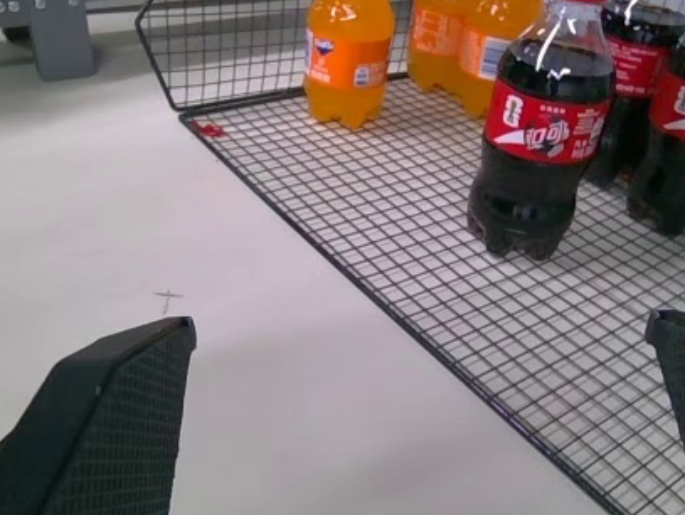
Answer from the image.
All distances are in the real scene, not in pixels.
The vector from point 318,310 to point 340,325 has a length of 1.6 centimeters.
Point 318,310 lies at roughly 33.1 centimeters from the camera.
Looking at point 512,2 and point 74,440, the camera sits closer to point 74,440.
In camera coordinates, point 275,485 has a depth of 24.5 centimeters.
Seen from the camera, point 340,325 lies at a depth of 32.2 centimeters.
